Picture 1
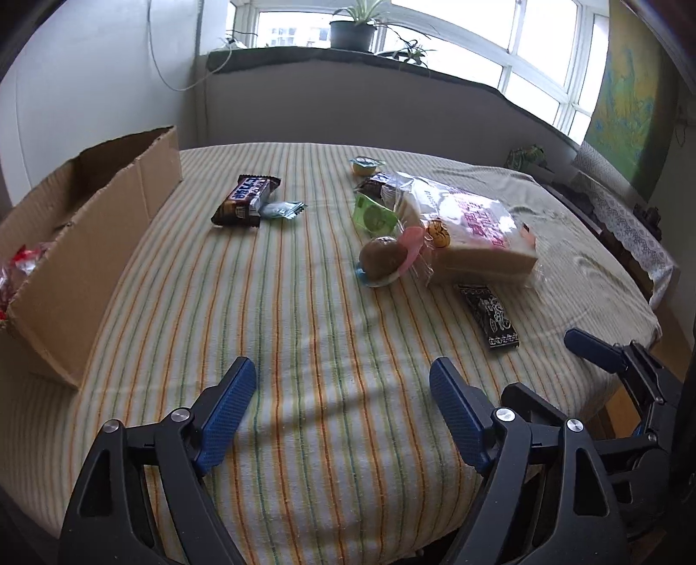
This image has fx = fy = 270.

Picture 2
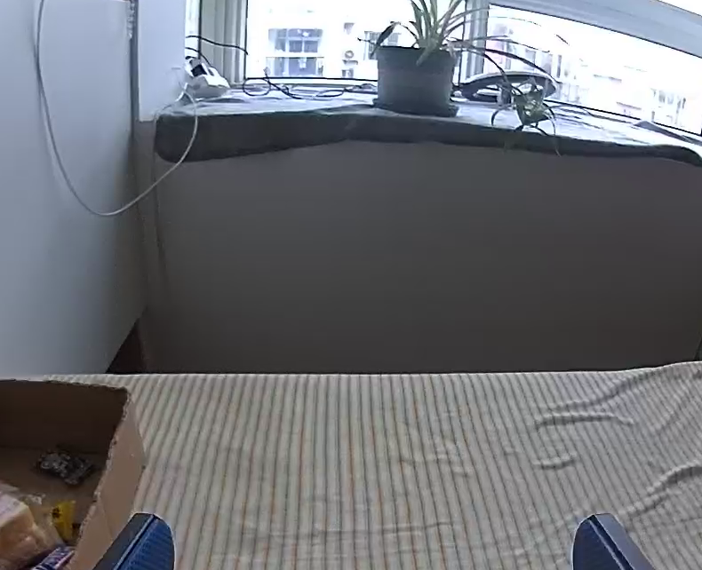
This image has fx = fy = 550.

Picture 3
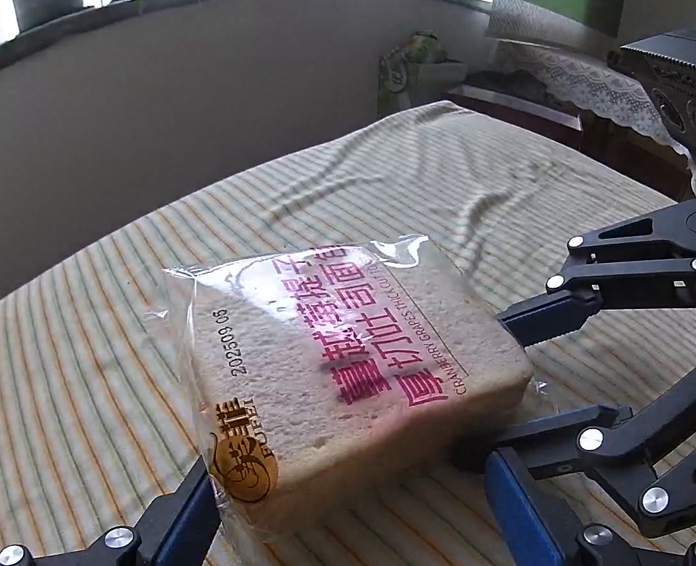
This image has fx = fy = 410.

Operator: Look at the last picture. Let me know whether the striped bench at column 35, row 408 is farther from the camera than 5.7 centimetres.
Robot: yes
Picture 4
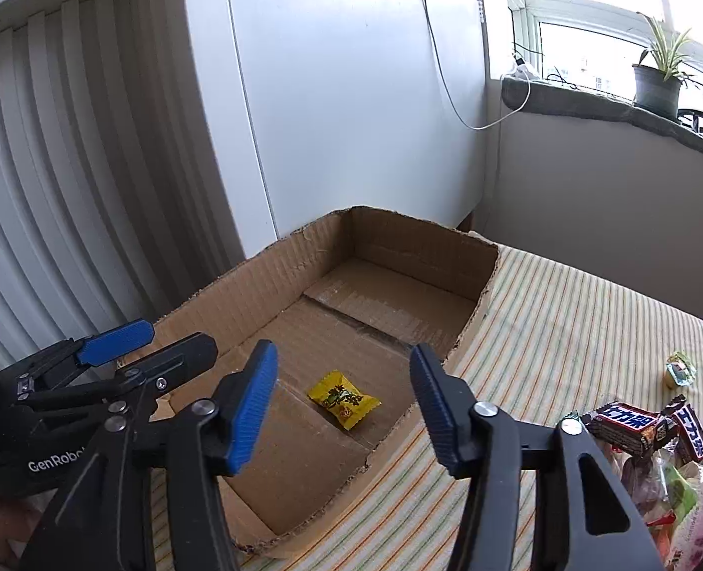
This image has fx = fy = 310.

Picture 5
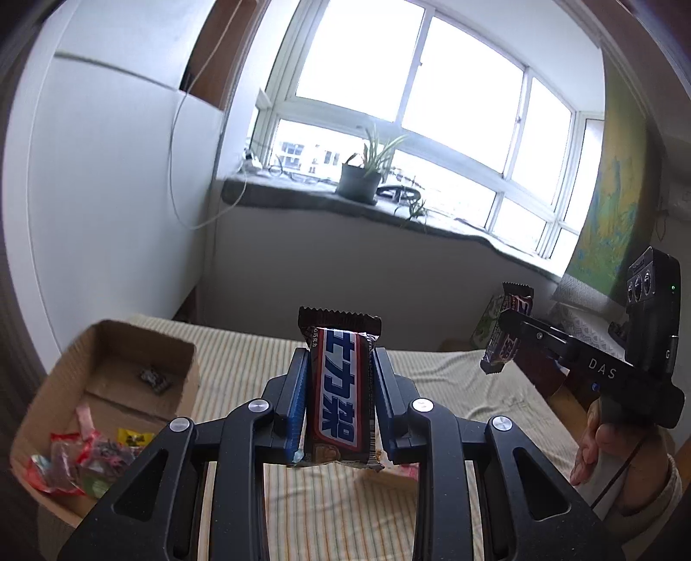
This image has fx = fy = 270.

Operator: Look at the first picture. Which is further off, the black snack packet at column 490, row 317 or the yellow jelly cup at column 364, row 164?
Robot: It's the yellow jelly cup.
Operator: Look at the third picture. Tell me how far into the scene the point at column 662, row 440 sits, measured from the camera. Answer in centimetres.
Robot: Its depth is about 7.8 centimetres.
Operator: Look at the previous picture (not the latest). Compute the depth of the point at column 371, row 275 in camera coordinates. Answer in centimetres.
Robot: The point at column 371, row 275 sits about 29.7 centimetres away.
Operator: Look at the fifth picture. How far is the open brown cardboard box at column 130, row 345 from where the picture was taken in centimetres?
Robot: Looks like 26.1 centimetres.
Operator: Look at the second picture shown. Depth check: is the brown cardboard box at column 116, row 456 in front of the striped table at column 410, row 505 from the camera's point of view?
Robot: yes
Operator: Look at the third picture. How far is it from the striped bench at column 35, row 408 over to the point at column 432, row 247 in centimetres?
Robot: About 18.4 centimetres apart.
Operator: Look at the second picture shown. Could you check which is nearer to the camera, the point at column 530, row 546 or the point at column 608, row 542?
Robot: Should be the point at column 608, row 542.
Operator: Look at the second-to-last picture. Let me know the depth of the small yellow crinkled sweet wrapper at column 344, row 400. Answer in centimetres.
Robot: Approximately 18.8 centimetres.
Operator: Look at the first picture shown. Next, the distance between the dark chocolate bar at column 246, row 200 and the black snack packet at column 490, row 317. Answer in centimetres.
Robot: They're about 17.8 centimetres apart.
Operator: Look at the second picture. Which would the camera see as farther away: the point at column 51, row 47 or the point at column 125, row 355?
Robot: The point at column 125, row 355, it's more distant.
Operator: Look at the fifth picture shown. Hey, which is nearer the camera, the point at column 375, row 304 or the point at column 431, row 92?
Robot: Looks like the point at column 375, row 304.
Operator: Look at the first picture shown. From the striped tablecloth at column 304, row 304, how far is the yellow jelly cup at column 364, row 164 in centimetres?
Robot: It comes to 18.8 centimetres.
